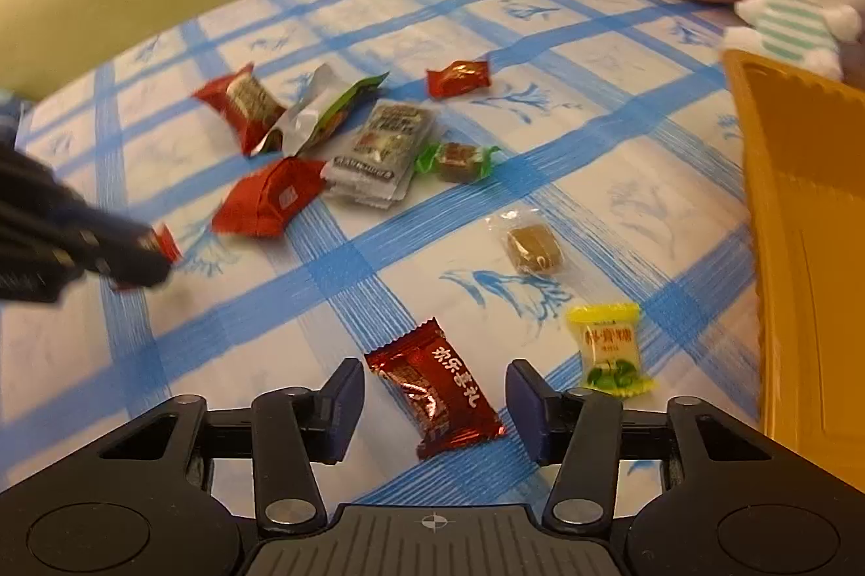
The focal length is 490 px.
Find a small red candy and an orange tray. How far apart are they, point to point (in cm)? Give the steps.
Small red candy: at (462, 76), depth ~ 32.3 cm
Orange tray: at (852, 182), depth ~ 23.3 cm
Gap across the image ~ 26.6 cm
Depth gap = 32.3 - 23.3 = 9.0 cm
Distance = sqrt(gap across the image**2 + depth gap**2) = sqrt(26.6**2 + 9.0**2) = 28.1 cm
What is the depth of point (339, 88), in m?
0.314
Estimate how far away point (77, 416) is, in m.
0.184
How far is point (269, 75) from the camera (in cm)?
37.8
